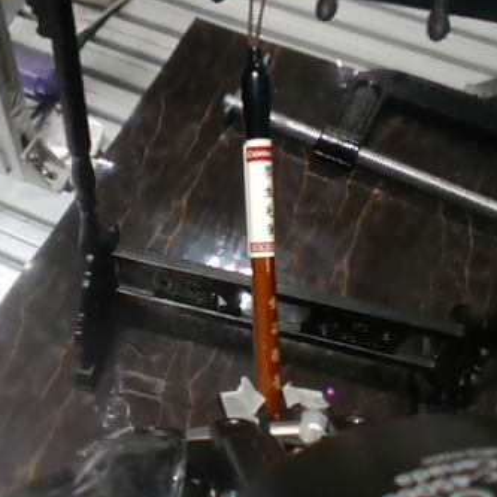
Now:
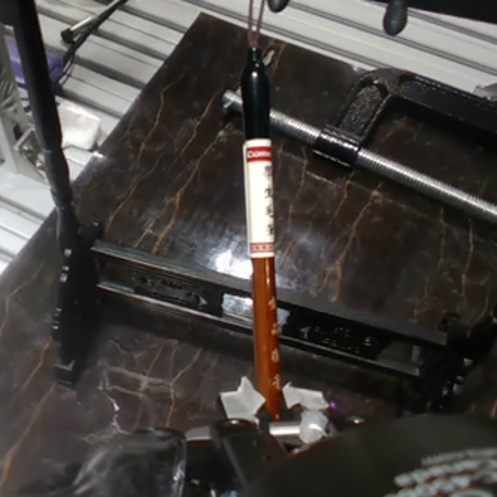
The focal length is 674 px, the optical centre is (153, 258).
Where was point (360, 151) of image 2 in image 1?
[360, 150]
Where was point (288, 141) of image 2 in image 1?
[289, 142]
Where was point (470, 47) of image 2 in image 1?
[460, 46]
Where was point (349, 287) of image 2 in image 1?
[357, 283]
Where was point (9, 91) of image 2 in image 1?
[17, 101]
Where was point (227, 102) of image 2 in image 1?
[227, 106]
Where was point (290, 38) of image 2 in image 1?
[285, 41]
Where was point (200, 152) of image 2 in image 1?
[204, 155]
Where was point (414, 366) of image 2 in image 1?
[428, 358]
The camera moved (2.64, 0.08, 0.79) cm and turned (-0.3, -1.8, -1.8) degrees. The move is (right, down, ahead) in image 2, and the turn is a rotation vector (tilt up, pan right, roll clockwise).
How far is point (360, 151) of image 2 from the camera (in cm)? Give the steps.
Same point in image 1: (360, 150)
Lens distortion: small
Corrected for the turn = (360, 150) rotated by (0.3, 1.8, 1.8) degrees = (387, 152)
Shift in x = 387 - 360 = 27 px
Pixels from centre = 387 - 153 = 234 px
Depth = (focal length × move right - pixels from centre × move ahead) / shift = (674 × 2.64 - 234 × 0.79) / 27 = (1779.36 - 184.86) / 27 = 1594.5 / 27 = 59.1 cm
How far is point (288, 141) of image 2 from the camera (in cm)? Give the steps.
Same point in image 1: (289, 142)
Lens distortion: small
Corrected for the turn = (289, 142) rotated by (0.3, 1.8, 1.8) degrees = (315, 142)
Shift in x = 315 - 288 = 27 px
Pixels from centre = 315 - 153 = 162 px
Depth = (focal length × move right - pixels from centre × move ahead) / shift = (674 × 2.64 - 162 × 0.79) / 27 = (1779.36 - 127.98) / 27 = 1651.38 / 27 = 61.2 cm
